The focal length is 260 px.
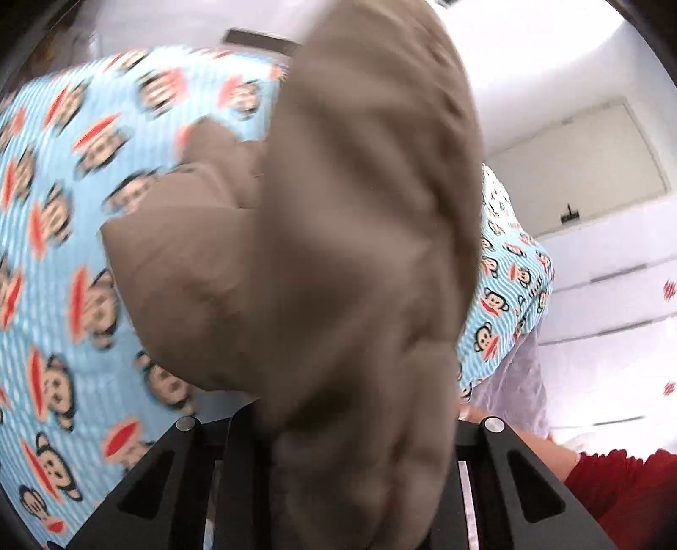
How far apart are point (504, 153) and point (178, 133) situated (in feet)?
7.614

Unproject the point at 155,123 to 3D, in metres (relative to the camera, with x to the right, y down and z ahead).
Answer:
(-0.262, -0.231, 0.237)

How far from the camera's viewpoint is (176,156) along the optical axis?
0.261 m

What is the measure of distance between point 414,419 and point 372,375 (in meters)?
0.017

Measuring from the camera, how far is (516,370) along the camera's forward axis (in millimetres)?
665

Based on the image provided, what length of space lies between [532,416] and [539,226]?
193.3 cm

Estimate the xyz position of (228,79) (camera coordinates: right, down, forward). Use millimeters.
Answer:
(-191, -352, 301)

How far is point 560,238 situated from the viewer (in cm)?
168.8

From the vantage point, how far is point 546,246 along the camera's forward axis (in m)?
1.799

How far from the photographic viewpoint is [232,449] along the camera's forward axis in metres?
0.057

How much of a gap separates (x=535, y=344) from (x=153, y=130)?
1.133 metres

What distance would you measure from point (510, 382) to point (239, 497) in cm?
87.0

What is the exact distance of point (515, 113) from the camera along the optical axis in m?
1.150

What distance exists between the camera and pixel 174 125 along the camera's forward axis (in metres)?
0.257

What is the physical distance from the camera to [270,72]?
1.149 feet

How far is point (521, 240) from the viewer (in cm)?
70.5

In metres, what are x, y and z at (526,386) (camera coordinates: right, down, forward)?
(0.638, 0.343, 0.669)
